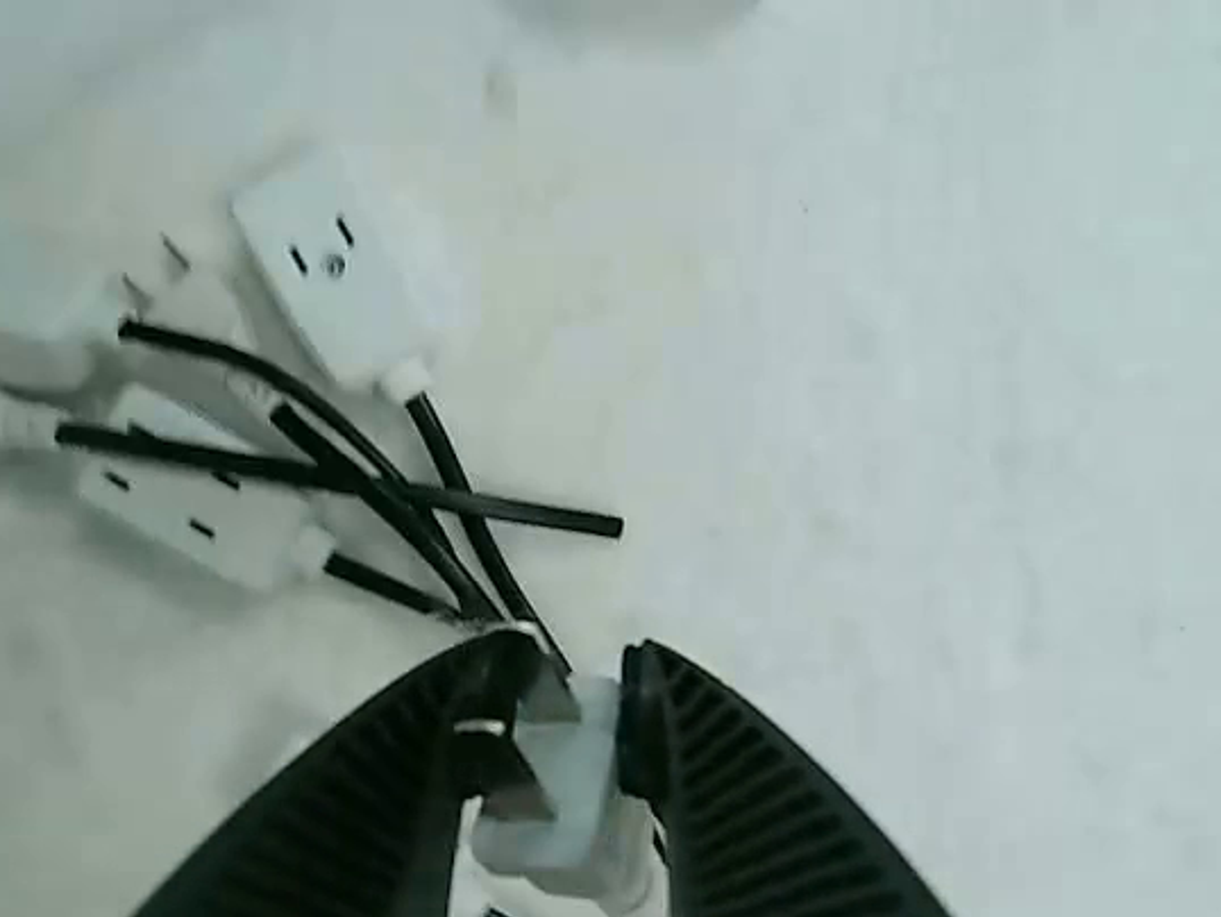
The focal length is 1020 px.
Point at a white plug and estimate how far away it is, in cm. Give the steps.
Location: (321, 250)
Opposite edges: (278, 173), (402, 400)
Apparent span = √((402 - 278)² + (400 - 173)²) = 259 px
True span ≈ 5.4 cm
Depth = focal length × true span / apparent span = 1020 × 5.4 / 259 = 21.3 cm
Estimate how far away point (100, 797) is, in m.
0.239
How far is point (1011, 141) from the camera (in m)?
0.235
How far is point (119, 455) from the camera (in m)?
0.221
